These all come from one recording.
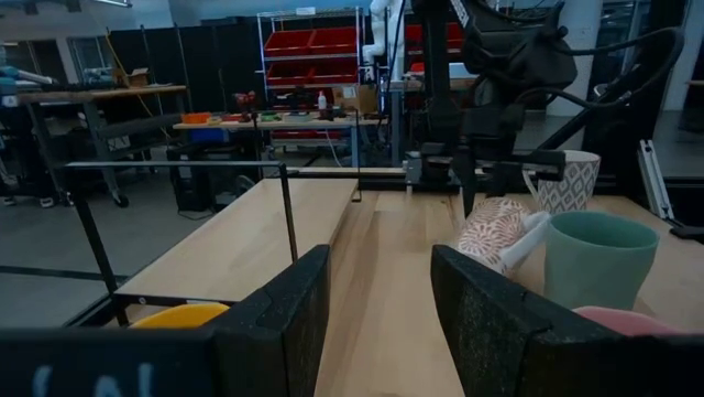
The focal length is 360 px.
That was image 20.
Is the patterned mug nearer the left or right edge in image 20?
right

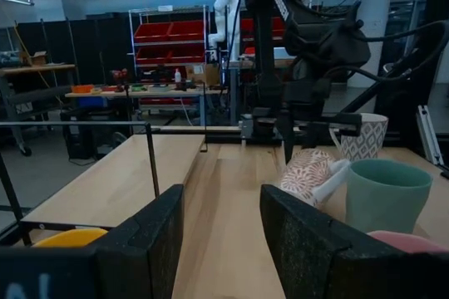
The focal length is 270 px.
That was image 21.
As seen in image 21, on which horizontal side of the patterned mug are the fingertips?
left

